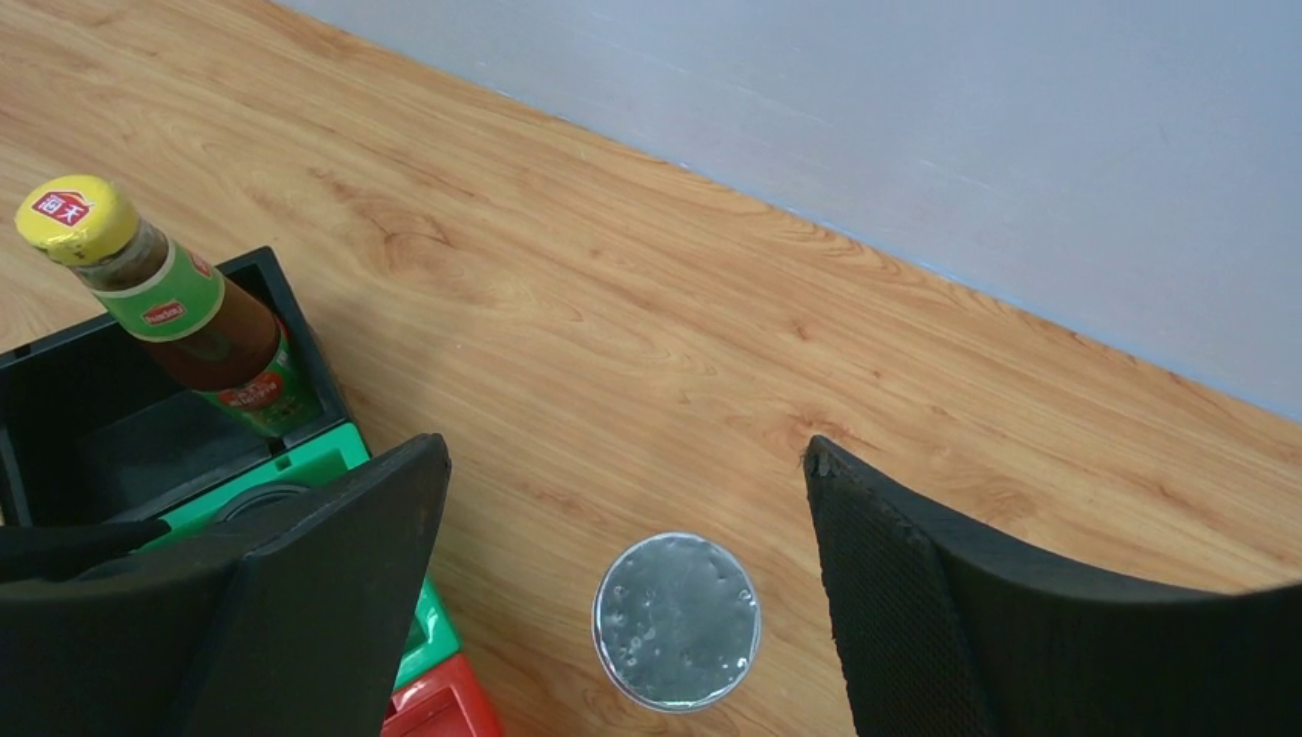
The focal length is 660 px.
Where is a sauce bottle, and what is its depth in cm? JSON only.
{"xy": [204, 329], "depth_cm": 28.4}
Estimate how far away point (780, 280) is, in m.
0.458
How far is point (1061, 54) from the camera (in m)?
0.314
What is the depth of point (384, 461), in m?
0.124
